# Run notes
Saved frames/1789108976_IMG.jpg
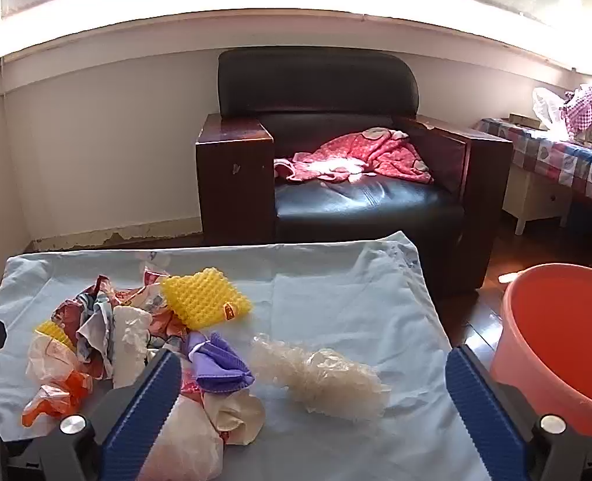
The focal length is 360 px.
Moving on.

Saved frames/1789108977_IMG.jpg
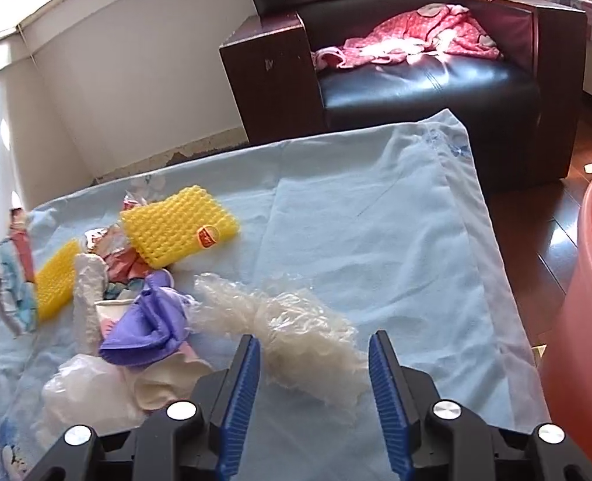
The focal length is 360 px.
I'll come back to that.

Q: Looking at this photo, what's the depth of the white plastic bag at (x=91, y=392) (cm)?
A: Roughly 13.8 centimeters from the viewpoint.
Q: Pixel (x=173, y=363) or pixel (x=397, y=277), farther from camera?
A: pixel (x=397, y=277)
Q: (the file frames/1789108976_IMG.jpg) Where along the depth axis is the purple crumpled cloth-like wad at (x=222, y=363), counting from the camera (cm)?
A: The depth is 21.5 centimeters.
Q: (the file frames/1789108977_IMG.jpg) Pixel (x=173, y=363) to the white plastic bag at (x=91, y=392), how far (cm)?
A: It's about 4.4 centimeters.
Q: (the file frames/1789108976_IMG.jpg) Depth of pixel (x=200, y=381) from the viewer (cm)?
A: 18.9 centimeters from the camera.
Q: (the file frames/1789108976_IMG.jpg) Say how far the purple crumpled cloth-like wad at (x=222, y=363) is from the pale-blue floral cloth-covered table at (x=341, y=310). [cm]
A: approx 15.4 centimeters
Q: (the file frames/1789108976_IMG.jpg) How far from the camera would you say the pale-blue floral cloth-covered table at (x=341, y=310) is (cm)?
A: About 33.9 centimeters from the camera.
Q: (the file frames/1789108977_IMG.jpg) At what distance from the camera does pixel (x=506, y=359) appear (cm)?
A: 13.6 centimeters or so.
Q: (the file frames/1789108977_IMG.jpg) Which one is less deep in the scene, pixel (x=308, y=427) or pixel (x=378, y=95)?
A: That would be pixel (x=308, y=427).
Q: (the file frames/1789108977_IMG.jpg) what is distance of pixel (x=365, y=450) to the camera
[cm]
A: 13.7 centimeters or so.
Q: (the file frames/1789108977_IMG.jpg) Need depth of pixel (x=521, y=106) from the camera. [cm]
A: About 69.5 centimeters.
